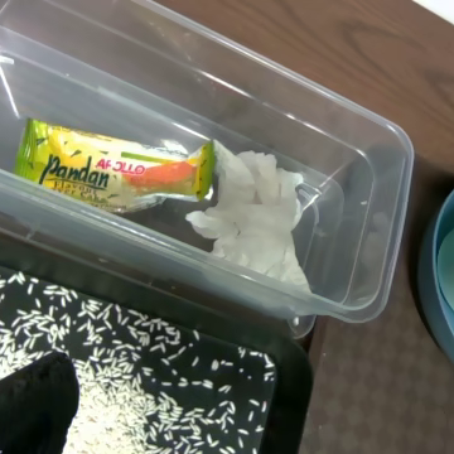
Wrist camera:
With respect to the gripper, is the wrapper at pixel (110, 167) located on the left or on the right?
Left.

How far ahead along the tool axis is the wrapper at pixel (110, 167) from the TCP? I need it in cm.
About 20.7 centimeters along the axis.

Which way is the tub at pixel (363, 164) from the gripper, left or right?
From what I can see, right.

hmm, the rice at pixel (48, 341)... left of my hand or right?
That's left.

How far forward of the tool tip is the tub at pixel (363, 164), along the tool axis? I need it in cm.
20.9 centimeters along the approach axis.

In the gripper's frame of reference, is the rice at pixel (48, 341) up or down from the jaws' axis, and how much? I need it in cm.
The gripper should go 10.3 centimeters down.

